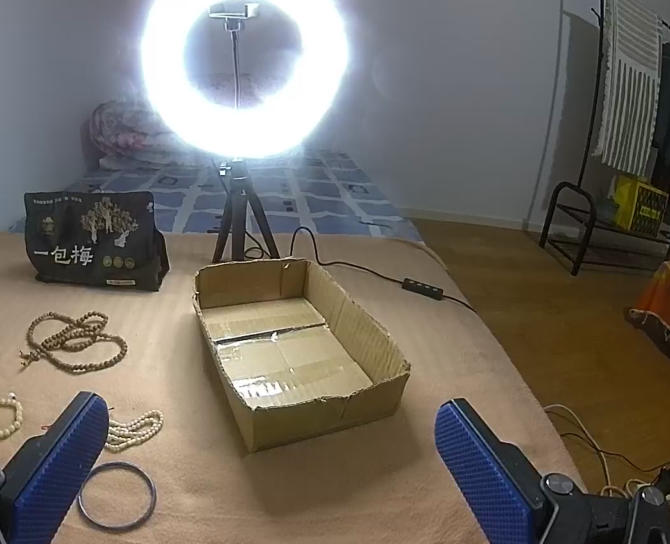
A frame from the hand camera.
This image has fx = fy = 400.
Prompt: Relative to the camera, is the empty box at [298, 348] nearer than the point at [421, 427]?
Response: no

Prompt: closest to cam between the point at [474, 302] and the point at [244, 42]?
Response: the point at [244, 42]

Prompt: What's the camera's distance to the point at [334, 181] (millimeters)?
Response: around 1289 mm

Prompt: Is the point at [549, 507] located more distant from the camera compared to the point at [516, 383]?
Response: no

